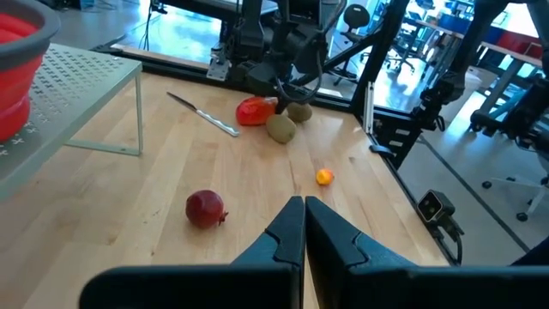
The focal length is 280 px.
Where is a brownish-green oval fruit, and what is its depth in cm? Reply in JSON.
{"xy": [280, 125], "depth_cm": 58.8}
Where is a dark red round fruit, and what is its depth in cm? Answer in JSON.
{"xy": [204, 211], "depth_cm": 35.0}
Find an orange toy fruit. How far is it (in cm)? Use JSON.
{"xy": [324, 175], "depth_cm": 50.3}
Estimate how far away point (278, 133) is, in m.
0.59
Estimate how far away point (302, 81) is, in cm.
58.3
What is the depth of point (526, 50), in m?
3.20
